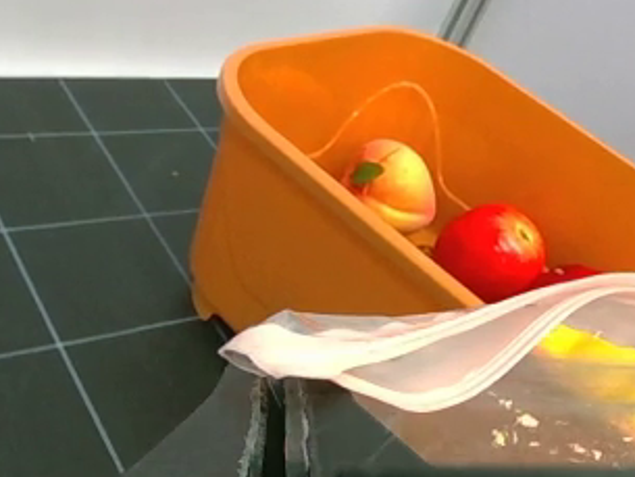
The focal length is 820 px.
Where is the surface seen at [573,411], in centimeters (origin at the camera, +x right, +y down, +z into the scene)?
(5.9, 4.0, 18.7)

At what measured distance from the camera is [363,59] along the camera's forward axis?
0.619 m

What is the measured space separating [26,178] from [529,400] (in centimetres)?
50.2

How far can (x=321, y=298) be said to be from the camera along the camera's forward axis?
45.9cm

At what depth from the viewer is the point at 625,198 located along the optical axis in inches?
23.55

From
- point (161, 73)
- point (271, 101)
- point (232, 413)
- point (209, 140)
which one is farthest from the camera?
point (161, 73)

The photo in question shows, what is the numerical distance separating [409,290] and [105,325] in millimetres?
214

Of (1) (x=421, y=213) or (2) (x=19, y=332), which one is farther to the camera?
(1) (x=421, y=213)

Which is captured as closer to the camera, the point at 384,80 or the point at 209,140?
the point at 384,80

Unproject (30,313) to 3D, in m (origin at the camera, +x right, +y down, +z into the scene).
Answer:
(-0.180, 0.047, 0.506)

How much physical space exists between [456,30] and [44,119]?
1.774ft

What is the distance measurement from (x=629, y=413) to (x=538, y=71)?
80.4 cm

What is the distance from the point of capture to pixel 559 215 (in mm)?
632

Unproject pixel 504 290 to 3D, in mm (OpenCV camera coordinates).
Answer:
(136, 38, 595)

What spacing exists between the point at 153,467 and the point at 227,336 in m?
0.466

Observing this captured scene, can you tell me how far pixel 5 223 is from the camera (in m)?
0.559

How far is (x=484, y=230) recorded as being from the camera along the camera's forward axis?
1.969 ft

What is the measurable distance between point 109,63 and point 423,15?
15.69 inches

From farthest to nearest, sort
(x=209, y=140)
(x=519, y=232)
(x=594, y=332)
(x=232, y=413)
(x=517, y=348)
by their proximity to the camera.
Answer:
(x=209, y=140) > (x=519, y=232) > (x=594, y=332) > (x=517, y=348) > (x=232, y=413)

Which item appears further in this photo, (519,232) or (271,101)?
(519,232)

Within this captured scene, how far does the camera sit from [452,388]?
0.127m

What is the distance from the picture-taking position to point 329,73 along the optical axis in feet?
1.957

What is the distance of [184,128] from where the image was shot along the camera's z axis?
73.9 cm
